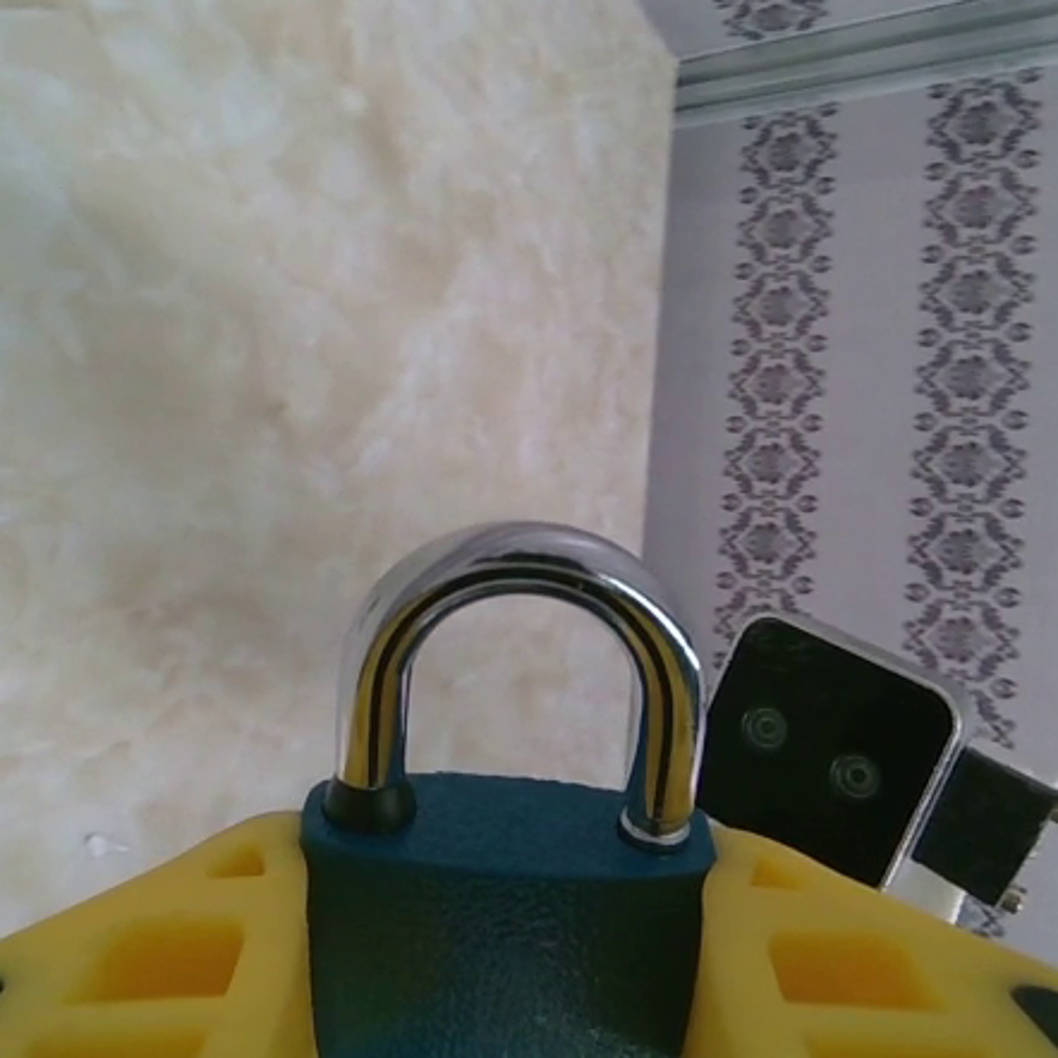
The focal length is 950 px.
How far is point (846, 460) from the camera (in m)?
0.677
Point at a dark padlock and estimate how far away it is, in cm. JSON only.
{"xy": [503, 925], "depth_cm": 7.5}
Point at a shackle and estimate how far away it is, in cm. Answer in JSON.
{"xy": [489, 561], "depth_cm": 7.8}
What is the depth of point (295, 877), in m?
0.079
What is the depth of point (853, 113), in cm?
69.7
